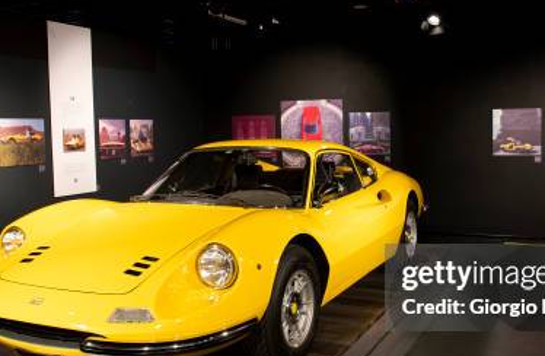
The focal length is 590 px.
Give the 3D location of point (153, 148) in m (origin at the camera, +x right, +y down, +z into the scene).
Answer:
(-1.70, -0.43, 8.59)

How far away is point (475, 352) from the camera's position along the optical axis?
3.77m

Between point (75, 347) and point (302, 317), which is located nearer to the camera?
point (75, 347)

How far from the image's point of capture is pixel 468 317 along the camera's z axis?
449cm

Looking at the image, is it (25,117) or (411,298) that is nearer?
(411,298)

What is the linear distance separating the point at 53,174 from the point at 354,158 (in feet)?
12.5

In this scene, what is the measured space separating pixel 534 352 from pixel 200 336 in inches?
90.2

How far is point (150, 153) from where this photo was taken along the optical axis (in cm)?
854

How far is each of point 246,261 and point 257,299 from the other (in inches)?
7.9

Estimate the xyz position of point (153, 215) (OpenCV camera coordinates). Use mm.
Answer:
(-729, 230, 3673)

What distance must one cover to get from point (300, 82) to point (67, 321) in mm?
6491

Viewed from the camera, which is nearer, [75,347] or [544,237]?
[75,347]

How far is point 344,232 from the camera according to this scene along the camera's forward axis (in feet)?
13.2

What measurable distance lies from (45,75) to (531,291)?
5632 millimetres

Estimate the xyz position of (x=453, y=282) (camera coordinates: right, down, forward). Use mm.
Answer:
(1745, 1002, 5558)

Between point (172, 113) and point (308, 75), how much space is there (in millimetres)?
2095

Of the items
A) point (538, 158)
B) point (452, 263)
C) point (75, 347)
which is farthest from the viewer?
point (538, 158)

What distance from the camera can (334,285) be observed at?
3866 millimetres

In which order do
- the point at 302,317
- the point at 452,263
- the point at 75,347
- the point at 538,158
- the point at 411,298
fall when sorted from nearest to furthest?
the point at 75,347 < the point at 302,317 < the point at 411,298 < the point at 452,263 < the point at 538,158

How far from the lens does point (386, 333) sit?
4124 millimetres

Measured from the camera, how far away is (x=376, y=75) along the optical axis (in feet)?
26.8

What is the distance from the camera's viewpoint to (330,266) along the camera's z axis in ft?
12.3

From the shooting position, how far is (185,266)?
9.52 feet
